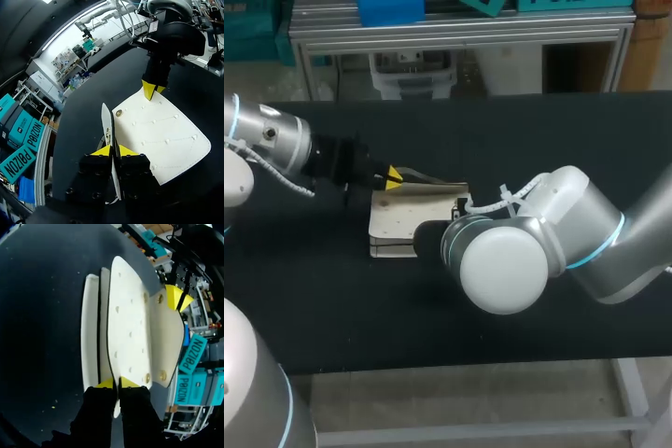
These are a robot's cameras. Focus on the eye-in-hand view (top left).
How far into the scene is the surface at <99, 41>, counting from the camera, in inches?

143.2 in

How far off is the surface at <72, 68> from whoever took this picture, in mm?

4187 mm

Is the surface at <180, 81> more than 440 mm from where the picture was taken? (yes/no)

no

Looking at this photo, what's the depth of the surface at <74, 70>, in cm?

426.0 cm

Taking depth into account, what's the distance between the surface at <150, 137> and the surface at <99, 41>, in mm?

4789 mm

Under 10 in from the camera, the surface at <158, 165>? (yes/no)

yes

